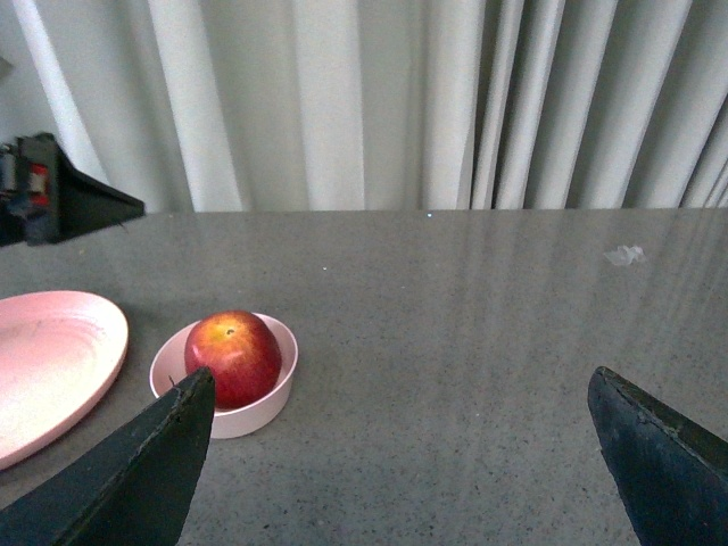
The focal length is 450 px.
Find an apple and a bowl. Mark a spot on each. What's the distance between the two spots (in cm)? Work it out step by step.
Apple: pixel (231, 341), depth ≈ 35.0 cm
Bowl: pixel (231, 423), depth ≈ 34.5 cm
Offset across the image ≈ 6.2 cm
Depth offset = 35.0 − 34.5 = 0.5 cm
Straight-line distance = √(offset across the image² + depth offset²) = √(6.2² + 0.5²) = 6.2 cm
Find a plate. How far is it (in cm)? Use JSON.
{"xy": [64, 338], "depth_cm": 45.7}
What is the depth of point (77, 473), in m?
0.067
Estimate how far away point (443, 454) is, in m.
0.349
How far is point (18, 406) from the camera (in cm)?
38.3
